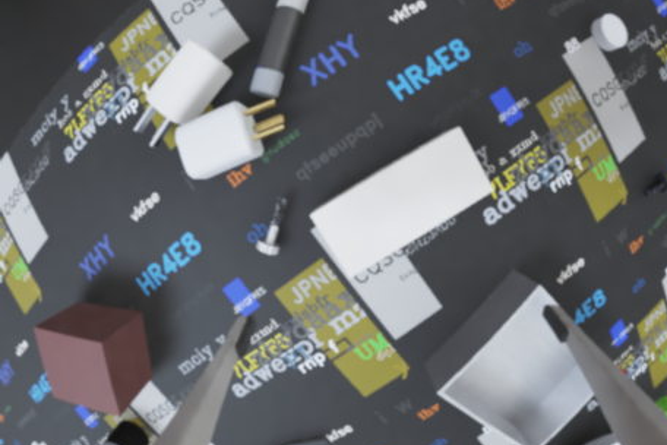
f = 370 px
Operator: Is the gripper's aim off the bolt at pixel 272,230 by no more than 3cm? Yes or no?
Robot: No.
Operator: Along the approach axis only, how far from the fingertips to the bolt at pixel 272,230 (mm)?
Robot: 72mm forward.
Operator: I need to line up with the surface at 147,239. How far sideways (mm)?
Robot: Just about 136mm left.
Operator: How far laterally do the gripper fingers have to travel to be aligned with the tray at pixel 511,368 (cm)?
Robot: I'd say 7.8cm right.
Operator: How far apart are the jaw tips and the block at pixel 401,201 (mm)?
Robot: Around 68mm, I'd say.
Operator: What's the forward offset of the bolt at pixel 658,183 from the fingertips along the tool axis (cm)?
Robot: 9.3cm along the approach axis.
